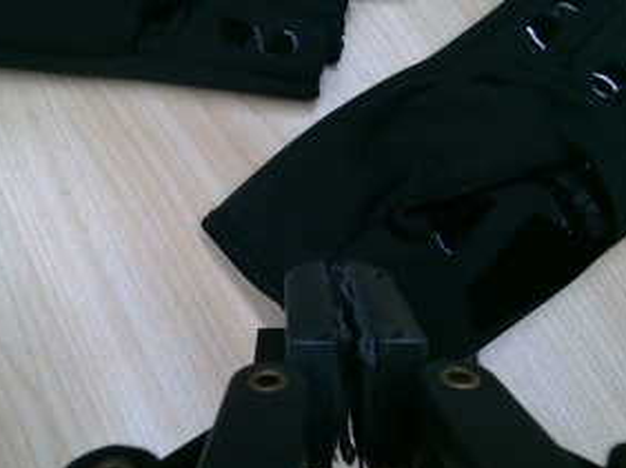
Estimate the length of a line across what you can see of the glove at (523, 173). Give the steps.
Physical span: about 9.6 cm
Opposite edges: (433, 55), (590, 262)
Span in pixels = sqrt((590 - 433)^2 + (262 - 55)^2) = 260 px
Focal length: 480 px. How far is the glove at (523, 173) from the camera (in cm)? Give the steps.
Distance = focal length * physical span / span in pixels = 480 * 9.6 / 260 = 17.7 cm
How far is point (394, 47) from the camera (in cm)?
19.2
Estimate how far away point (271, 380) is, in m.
0.072
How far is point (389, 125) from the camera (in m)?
0.177
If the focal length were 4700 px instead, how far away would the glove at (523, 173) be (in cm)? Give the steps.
Distance = focal length * physical span / span in pixels = 4700 * 9.6 / 260 = 173.5 cm
